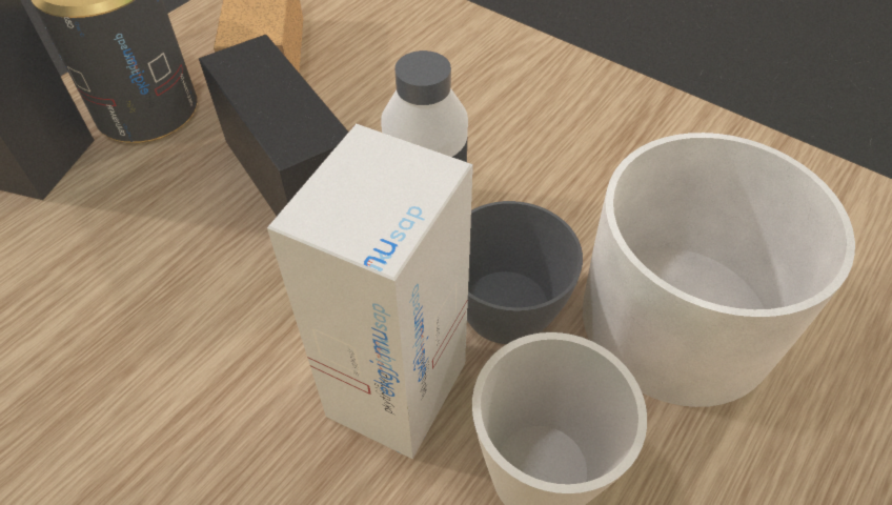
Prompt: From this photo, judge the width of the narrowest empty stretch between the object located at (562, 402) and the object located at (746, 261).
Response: 0.033m

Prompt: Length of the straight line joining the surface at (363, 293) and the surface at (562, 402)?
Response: 0.140m

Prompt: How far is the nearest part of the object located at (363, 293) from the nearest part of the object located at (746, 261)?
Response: 0.070m

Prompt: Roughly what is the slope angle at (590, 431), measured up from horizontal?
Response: 80°

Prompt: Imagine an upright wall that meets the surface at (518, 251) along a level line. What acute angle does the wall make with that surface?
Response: 16°

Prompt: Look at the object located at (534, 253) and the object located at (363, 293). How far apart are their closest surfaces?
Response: 0.008m

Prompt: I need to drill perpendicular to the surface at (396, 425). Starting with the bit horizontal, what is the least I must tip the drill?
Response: 0°

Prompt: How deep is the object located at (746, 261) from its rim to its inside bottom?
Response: 0.091m

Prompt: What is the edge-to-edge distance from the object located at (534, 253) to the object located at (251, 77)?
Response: 0.074m

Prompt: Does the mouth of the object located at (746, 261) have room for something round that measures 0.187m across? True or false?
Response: false

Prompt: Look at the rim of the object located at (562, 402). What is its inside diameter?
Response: 0.066m

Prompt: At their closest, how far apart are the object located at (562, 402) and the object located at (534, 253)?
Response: 0.030m

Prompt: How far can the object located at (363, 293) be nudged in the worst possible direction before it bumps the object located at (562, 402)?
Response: 0.025m

